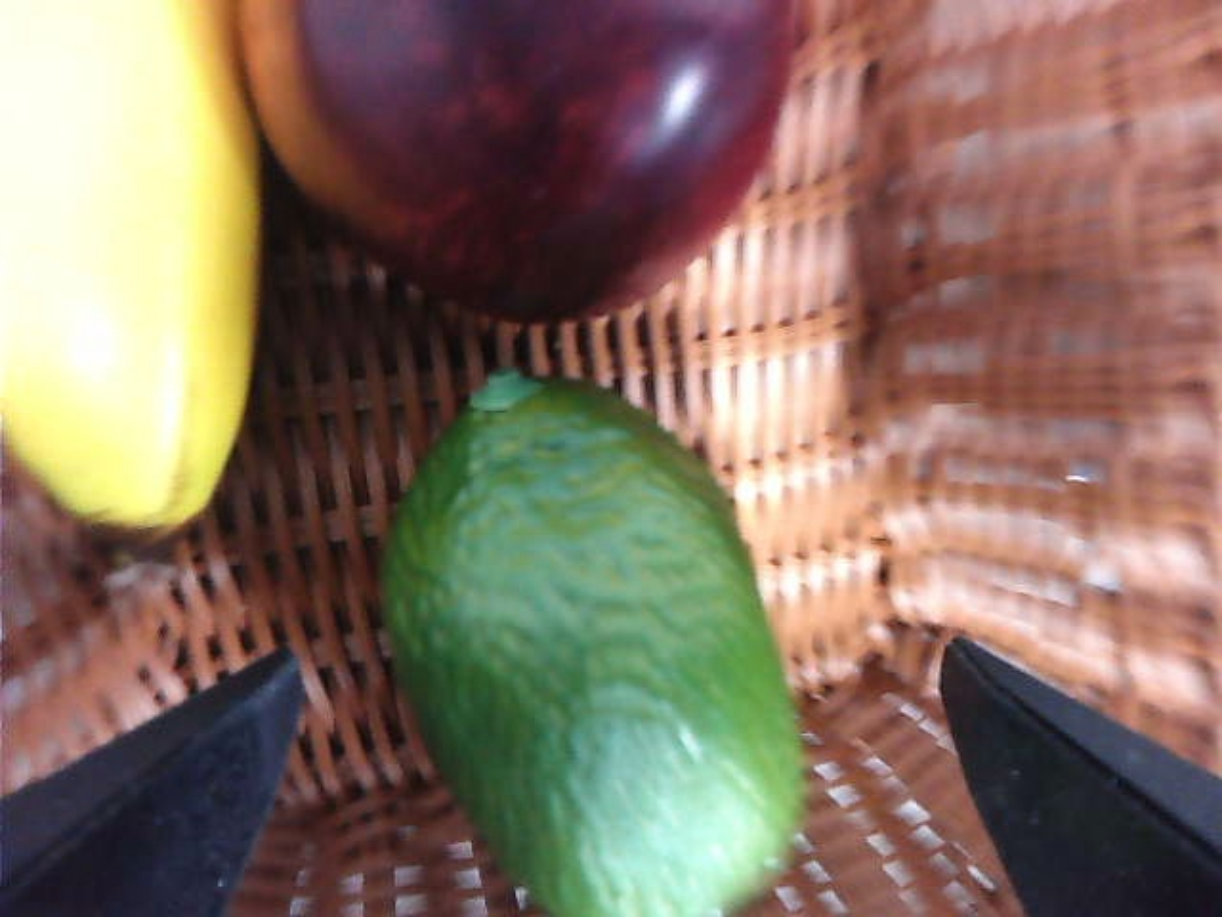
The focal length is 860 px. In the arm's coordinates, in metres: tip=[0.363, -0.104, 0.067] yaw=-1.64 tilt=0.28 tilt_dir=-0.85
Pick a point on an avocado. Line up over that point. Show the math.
Avocado: at (594, 660)
Going straight down, the gripper lands at: (632, 668)
Error right in the image: about -0.009 m
Error up in the image: about 0.009 m
Image right, in the arm's axes = (cos(yaw), sin(yaw)) = (cos(-1.64), sin(-1.64)) = (-0.069, -0.998)
Image up, in the arm's axes = (-sin(yaw), cos(yaw)) = (0.998, -0.069)
Move = error right * image right + error up * image up = -0.009 * (-0.069, -0.998) + 0.009 * (0.998, -0.069) = (0.010, 0.008) m
Target = tip + move = (0.363, -0.104) + (0.010, 0.008) = (0.373, -0.096) m
Distance to move = sqrt(0.010^2 + 0.008^2) = 0.013 m
Already lined up (within 0.02 m)? 0.013 < 0.02, so yes
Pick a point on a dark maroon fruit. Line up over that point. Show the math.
Dark maroon fruit: at (526, 134)
Going straight down, the gripper lands at: (632, 668)
Error right in the image: about -0.015 m
Error up in the image: about 0.068 m
Image right, in the arm's axes = (cos(yaw), sin(yaw)) = (cos(-1.64), sin(-1.64)) = (-0.069, -0.998)
Image up, in the arm's axes = (-sin(yaw), cos(yaw)) = (0.998, -0.069)
Move = error right * image right + error up * image up = -0.015 * (-0.069, -0.998) + 0.068 * (0.998, -0.069) = (0.069, 0.010) m
Target = tip + move = (0.363, -0.104) + (0.069, 0.010) = (0.432, -0.094) m
Distance to move = sqrt(0.069^2 + 0.010^2) = 0.070 m
Already lined up (within 0.02 m)? 0.070 >= 0.02, so no
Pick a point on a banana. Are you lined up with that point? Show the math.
Banana: at (125, 251)
Going straight down, the gripper lands at: (632, 668)
Error right in the image: about -0.060 m
Error up in the image: about 0.058 m
Image right, in the arm's axes = (cos(yaw), sin(yaw)) = (cos(-1.64), sin(-1.64)) = (-0.069, -0.998)
Image up, in the arm's axes = (-sin(yaw), cos(yaw)) = (0.998, -0.069)
Move = error right * image right + error up * image up = -0.060 * (-0.069, -0.998) + 0.058 * (0.998, -0.069) = (0.062, 0.056) m
Target = tip + move = (0.363, -0.104) + (0.062, 0.056) = (0.425, -0.048) m
Distance to move = sqrt(0.062^2 + 0.056^2) = 0.084 m
Lined up (within 0.02 m)? 0.084 >= 0.02, so no
